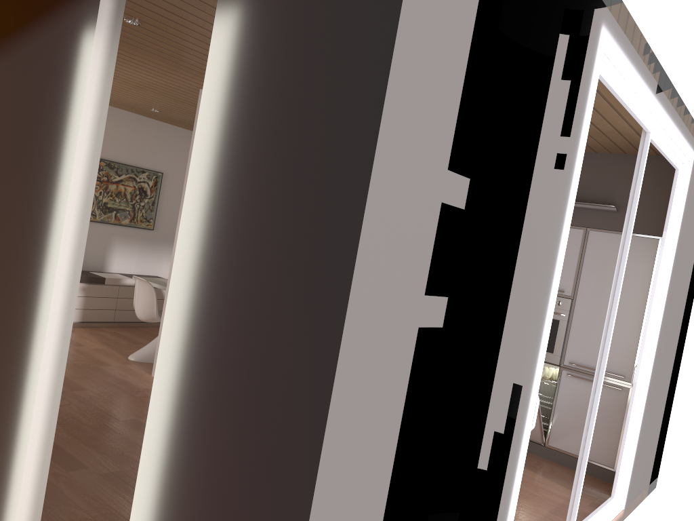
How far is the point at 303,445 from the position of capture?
148 centimetres

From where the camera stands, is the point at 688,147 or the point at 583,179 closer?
the point at 688,147

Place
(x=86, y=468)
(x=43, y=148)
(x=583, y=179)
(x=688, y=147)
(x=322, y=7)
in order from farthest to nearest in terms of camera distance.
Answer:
1. (x=583, y=179)
2. (x=688, y=147)
3. (x=86, y=468)
4. (x=43, y=148)
5. (x=322, y=7)

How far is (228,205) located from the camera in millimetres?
1726

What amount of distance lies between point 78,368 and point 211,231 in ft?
14.3

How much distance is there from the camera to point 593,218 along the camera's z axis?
5.17m

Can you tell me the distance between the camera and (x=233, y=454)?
1629mm

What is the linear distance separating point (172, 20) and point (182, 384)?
2660mm

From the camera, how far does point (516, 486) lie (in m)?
2.53

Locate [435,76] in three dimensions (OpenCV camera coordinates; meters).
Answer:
(0.23, -0.48, 1.56)

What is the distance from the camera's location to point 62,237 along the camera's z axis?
231 centimetres

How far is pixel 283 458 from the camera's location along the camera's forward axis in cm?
152

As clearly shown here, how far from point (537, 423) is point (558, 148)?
11.5 ft

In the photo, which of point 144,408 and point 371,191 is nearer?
point 371,191

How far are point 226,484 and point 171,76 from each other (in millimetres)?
4363

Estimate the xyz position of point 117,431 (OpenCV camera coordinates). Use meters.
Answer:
(-1.58, 1.18, 4.14)

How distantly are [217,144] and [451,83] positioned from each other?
2.29ft

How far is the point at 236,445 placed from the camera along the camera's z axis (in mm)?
1626

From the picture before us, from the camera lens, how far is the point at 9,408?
246cm

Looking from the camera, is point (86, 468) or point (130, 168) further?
point (130, 168)

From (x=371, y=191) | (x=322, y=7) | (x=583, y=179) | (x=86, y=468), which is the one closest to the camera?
(x=371, y=191)

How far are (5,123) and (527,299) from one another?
94.3 inches

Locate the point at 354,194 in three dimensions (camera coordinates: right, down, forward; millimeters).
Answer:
(17, -159, 1446)
